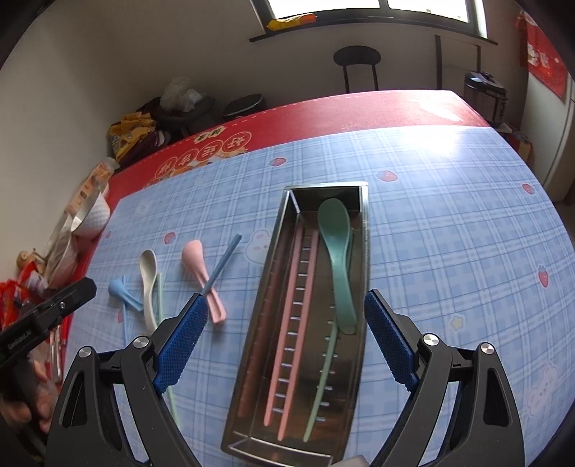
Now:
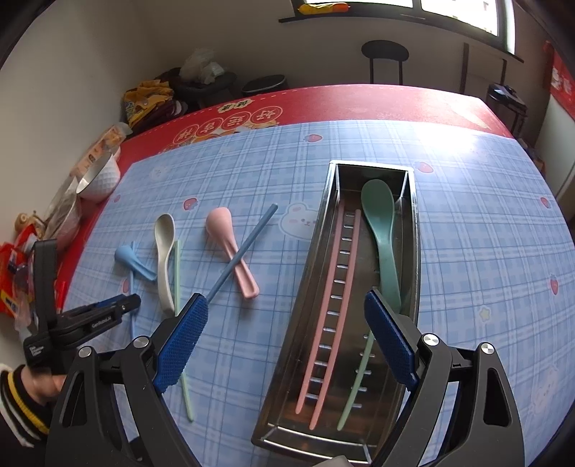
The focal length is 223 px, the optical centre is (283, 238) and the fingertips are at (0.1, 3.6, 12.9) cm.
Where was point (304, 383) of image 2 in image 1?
[269, 398]
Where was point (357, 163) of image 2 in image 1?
[313, 184]
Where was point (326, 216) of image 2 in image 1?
[279, 242]
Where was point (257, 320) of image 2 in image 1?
[227, 342]
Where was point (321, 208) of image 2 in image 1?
[273, 235]
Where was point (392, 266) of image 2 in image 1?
[345, 285]
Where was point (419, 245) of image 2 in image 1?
[368, 262]
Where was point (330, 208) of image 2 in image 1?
[286, 232]
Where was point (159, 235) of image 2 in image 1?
[143, 269]
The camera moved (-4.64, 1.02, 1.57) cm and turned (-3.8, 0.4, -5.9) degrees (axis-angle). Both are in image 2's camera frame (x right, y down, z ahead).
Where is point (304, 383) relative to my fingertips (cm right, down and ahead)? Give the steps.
Same point in image 1: (269, 398)
Lens distortion: too large to triangulate
Depth by eye ≈ 16.0 cm
Right of the camera ≈ 1.8 cm
Down from the camera ≈ 12.4 cm
Offset = (right, down, depth) - fingertips = (1.8, 12.4, 16.0) - (0.1, 3.6, 12.9) = (1.7, 8.8, 3.1) cm
Between the fingers? no
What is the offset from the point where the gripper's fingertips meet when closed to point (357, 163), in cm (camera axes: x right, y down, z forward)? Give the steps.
Same point in image 1: (313, 184)
Lens distortion: too large to triangulate
Depth by eye ≈ 23.0 cm
Right of the camera ≈ 8.2 cm
Down from the camera ≈ -8.4 cm
Offset = (right, down, depth) - fingertips = (8.2, -8.4, 23.0) - (0.1, 3.6, 12.9) = (8.1, -12.0, 10.1) cm
Between the fingers? no
